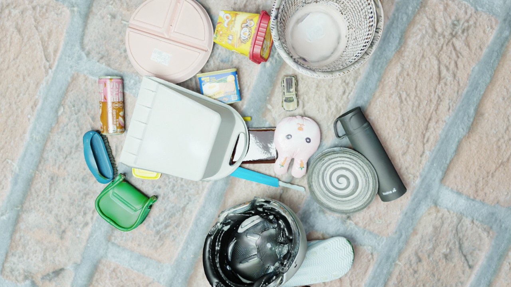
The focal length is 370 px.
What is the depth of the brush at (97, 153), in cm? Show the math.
Edges: (89, 131), (108, 183)
True size across the view ≈ 14.3 cm
Size in pixels = √((108 - 89)² + (183 - 131)²) = 55 px
Distance from the camera = focal length × true size / size in pixels = 370 × 14.3 / 55 = 96.2 cm
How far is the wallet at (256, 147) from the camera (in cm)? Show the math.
Edges: (232, 152), (277, 152)
True size across the view ≈ 11.7 cm
Size in pixels = 277 - 232 = 45 px
Distance from the camera = focal length × true size / size in pixels = 370 × 11.7 / 45 = 96.2 cm
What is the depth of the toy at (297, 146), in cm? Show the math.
Edges: (297, 115), (297, 178)
True size across the view ≈ 15.9 cm
Size in pixels = 178 - 115 = 63 px
Distance from the camera = focal length × true size / size in pixels = 370 × 15.9 / 63 = 93.4 cm
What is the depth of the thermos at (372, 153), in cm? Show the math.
Edges: (343, 114), (395, 199)
True size across the view ≈ 25.4 cm
Size in pixels = √((395 - 343)² + (199 - 114)²) = 100 px
Distance from the camera = focal length × true size / size in pixels = 370 × 25.4 / 100 = 94.0 cm
